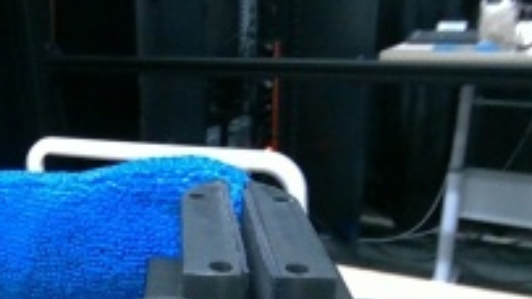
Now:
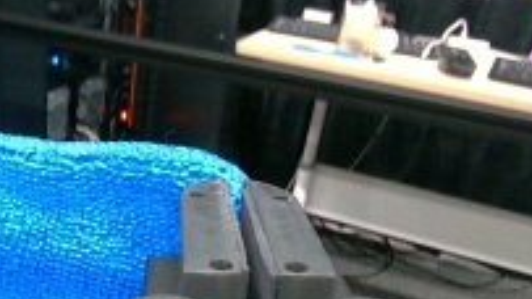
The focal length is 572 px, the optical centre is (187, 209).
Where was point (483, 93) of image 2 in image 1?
out of view
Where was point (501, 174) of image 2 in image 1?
out of view
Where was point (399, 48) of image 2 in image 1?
out of view
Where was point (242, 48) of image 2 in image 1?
[386, 56]
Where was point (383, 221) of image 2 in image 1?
out of view
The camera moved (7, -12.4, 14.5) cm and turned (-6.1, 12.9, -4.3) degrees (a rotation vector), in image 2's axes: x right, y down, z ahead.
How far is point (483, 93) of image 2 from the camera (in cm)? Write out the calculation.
Same point in image 1: out of view, so can't triangulate
Estimated depth: about 96.8 cm
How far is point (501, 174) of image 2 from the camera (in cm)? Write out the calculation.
Same point in image 1: out of view, so can't triangulate
Estimated depth: about 172.3 cm
